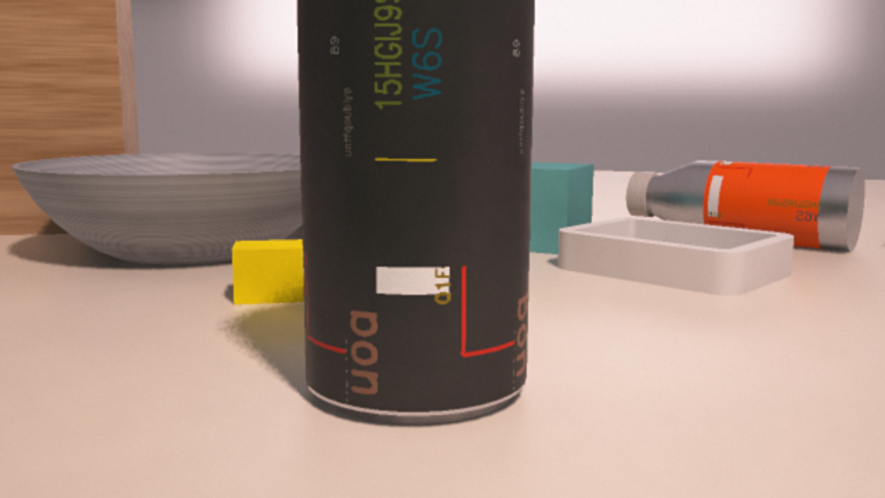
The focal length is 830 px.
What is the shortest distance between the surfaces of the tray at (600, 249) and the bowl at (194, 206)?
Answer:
0.126 meters.
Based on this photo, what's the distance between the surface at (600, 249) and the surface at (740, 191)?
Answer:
0.137 meters.
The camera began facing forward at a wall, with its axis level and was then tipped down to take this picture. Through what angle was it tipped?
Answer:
10°.
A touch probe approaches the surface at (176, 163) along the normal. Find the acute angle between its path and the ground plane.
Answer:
24°.
